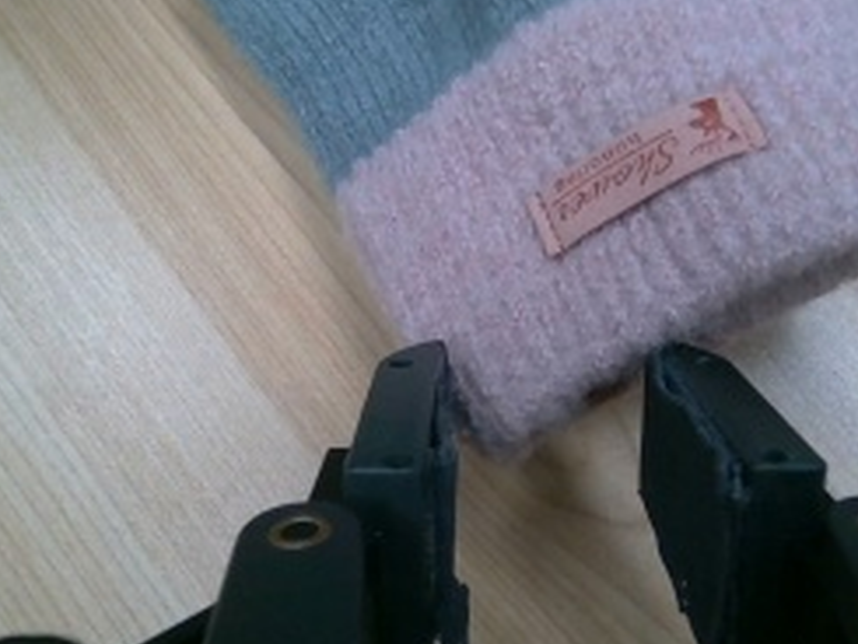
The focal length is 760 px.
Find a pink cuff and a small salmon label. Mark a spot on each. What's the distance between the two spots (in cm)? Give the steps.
Pink cuff: pixel (653, 229), depth ≈ 10.3 cm
Small salmon label: pixel (649, 173), depth ≈ 10.3 cm
Difference in the image plane ≈ 0.8 cm
Depth difference = 10.3 - 10.3 = 0.0 cm
Straight-line distance = sqrt(difference in the image plane^2 + depth difference^2) = sqrt(0.8^2 + 0.0^2) = 0.8 cm
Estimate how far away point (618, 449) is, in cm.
12.6
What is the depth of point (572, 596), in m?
0.121
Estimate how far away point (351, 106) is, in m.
0.126
